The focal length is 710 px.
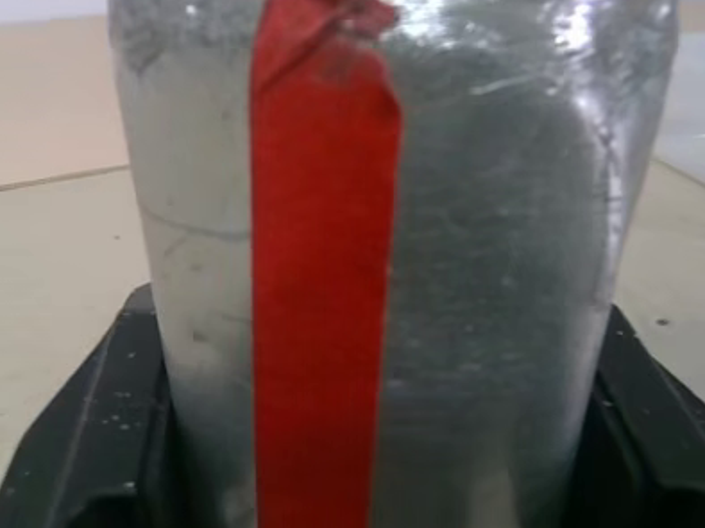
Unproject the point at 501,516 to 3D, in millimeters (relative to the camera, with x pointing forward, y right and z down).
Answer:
(65, 13, 23)

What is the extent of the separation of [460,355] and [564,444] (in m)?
0.017

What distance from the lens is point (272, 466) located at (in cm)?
6.1

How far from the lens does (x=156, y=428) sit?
62 millimetres

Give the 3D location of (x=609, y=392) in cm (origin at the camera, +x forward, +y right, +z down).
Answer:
(6.8, 2.4, 1.2)

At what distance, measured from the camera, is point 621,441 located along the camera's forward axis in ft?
0.209

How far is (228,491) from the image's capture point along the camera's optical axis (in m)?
0.065

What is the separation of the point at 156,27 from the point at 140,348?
0.031 m

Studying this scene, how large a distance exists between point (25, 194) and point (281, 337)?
0.221 metres

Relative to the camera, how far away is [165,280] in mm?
60

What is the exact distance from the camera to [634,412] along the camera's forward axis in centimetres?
6.6

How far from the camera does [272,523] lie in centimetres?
6.4

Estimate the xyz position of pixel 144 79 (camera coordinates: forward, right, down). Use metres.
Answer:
(0.058, -0.018, -0.016)

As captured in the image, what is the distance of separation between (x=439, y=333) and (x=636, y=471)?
2.2 centimetres

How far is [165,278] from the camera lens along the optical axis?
0.060 metres

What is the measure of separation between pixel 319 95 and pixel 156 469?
3.4 centimetres

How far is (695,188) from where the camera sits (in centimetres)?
26.8

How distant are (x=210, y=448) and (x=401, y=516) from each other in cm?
1.8
